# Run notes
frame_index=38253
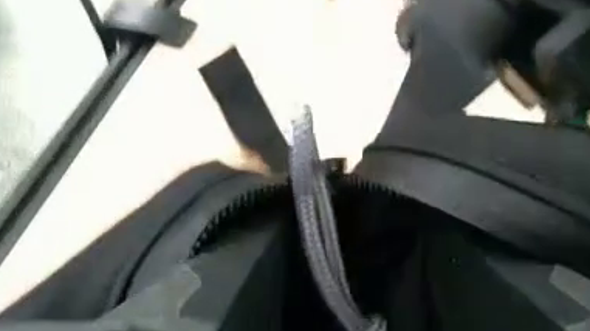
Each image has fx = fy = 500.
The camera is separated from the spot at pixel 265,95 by 29 centimeters.
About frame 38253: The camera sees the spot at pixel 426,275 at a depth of 10 centimeters.
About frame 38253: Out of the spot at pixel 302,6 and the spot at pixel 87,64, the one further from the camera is the spot at pixel 87,64.
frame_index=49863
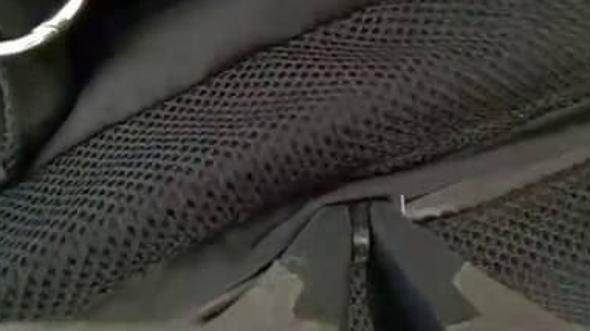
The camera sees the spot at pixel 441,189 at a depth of 11 centimeters.
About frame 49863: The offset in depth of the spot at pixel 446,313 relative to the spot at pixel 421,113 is -5 centimeters.
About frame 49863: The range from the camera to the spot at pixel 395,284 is 8 centimeters.
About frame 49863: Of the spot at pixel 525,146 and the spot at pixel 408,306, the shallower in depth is the spot at pixel 408,306.
